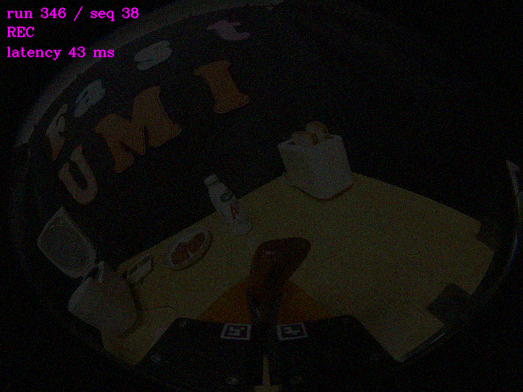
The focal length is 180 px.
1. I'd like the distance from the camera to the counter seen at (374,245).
249mm
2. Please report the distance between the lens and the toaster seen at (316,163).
358mm
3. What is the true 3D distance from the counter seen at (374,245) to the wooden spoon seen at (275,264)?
261mm
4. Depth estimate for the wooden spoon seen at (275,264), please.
83mm
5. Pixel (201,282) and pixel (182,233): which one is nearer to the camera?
pixel (201,282)
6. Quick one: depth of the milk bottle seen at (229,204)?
407mm
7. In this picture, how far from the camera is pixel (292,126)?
696mm
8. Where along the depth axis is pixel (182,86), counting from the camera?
510mm
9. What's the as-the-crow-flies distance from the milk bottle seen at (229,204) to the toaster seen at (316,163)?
226mm
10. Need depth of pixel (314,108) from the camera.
678mm
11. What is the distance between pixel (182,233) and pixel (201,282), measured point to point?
283mm
